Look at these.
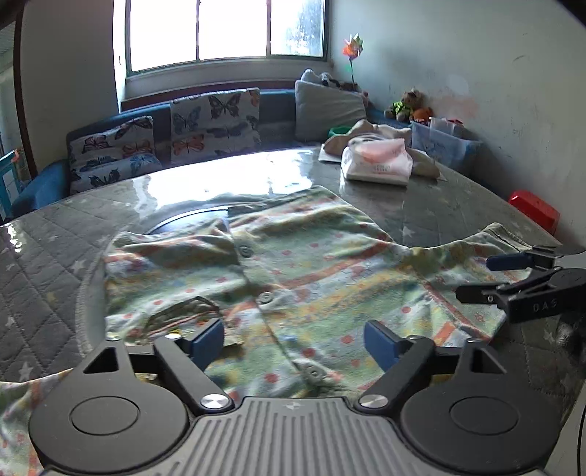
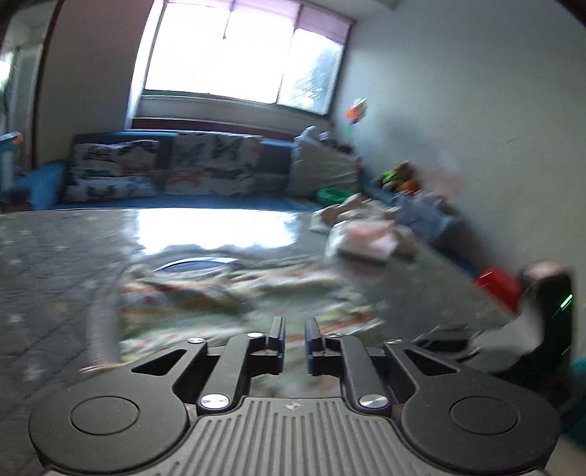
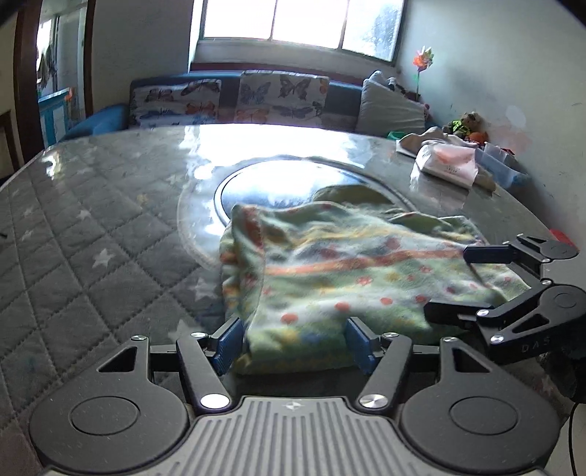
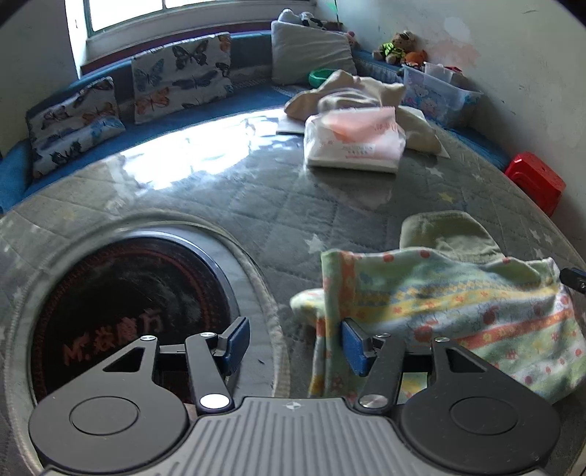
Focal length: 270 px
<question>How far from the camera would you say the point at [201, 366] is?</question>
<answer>7.8 centimeters</answer>
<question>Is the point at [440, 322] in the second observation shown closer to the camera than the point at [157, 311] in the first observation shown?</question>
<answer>No</answer>
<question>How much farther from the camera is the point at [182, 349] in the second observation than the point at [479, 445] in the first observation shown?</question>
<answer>5.0 centimeters</answer>
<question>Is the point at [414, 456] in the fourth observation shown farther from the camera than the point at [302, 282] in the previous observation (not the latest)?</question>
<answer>No</answer>
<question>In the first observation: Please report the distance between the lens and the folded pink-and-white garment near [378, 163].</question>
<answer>44.6 centimeters</answer>
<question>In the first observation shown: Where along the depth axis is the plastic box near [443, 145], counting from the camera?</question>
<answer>136.9 centimeters</answer>
